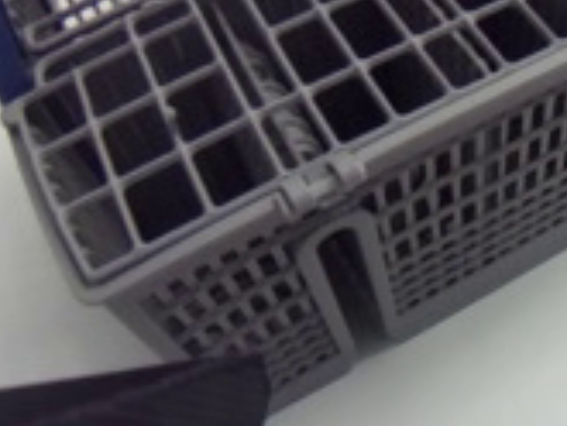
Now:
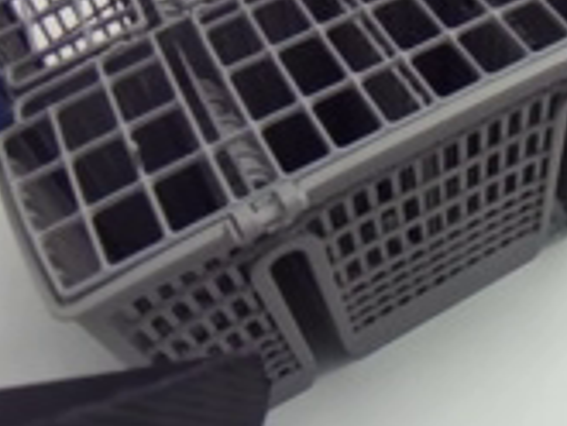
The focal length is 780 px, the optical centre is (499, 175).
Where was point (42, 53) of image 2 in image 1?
[64, 14]
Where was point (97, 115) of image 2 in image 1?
[127, 79]
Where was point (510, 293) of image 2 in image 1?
[558, 275]
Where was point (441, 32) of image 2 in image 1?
out of view
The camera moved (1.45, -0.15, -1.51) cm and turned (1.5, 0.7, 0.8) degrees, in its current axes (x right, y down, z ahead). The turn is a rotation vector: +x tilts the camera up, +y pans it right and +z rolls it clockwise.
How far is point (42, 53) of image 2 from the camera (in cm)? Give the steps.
Same point in image 1: (64, 14)
Lens distortion: too large to triangulate
Depth by eye ~ 19.8 cm
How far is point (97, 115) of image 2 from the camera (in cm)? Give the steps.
Same point in image 1: (127, 79)
Lens distortion: too large to triangulate
Depth by eye ~ 19.3 cm
